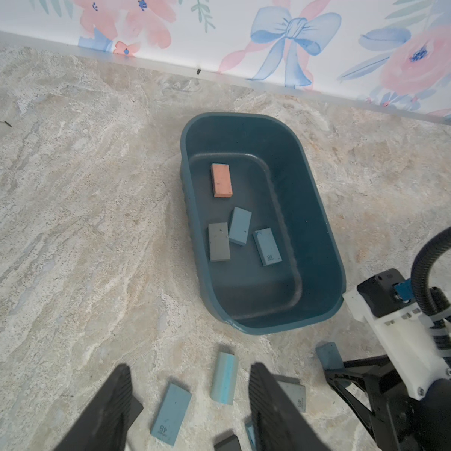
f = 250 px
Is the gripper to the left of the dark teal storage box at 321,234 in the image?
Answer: Yes
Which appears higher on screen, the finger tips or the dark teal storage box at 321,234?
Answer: The dark teal storage box at 321,234
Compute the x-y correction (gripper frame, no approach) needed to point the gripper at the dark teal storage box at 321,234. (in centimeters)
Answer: right: 15.4; down: 5.4
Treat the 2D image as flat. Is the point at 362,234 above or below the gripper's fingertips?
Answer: Above
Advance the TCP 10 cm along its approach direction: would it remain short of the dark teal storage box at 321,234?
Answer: Yes
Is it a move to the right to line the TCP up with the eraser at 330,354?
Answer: Yes
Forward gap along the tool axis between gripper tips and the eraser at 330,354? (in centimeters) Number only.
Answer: 15.1
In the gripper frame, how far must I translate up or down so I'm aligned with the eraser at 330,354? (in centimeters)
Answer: down: 18.3
